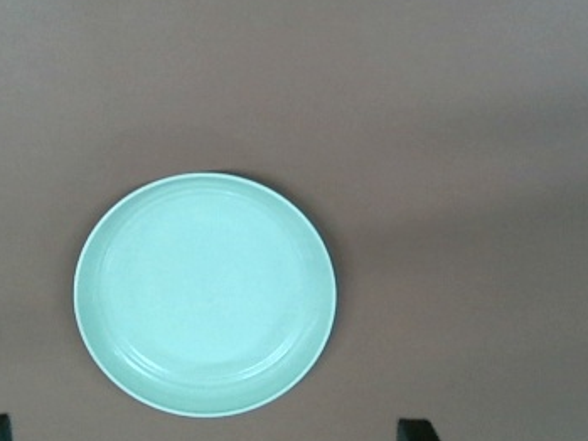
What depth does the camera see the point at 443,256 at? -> 0.522 meters.
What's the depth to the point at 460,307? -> 0.534 meters from the camera.
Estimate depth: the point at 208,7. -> 0.459 meters, roughly.
